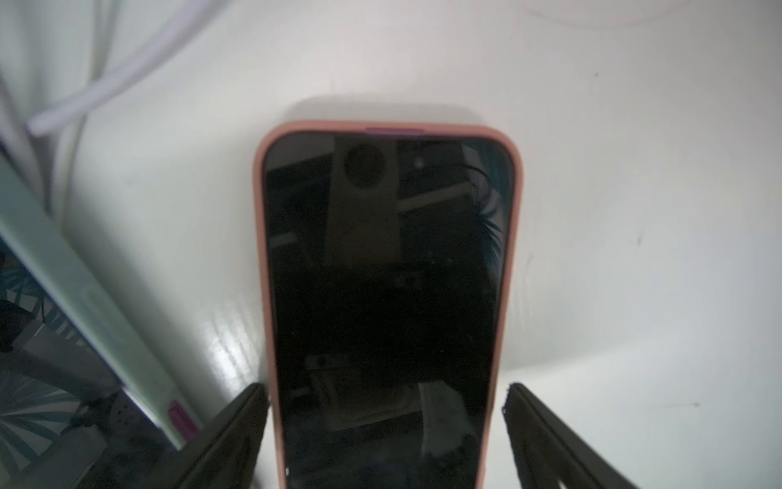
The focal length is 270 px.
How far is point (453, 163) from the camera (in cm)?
7.7
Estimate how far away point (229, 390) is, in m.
0.095
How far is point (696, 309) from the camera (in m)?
0.110
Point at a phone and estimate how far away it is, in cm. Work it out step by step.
Position in the image: (387, 206)
Edge pixels: (263, 305), (506, 305)
Apparent size = 506 - 263 = 243 px
Physical size ~ 7.6 cm
Depth = focal length * physical size / apparent size = 270 * 7.6 / 243 = 8.4 cm
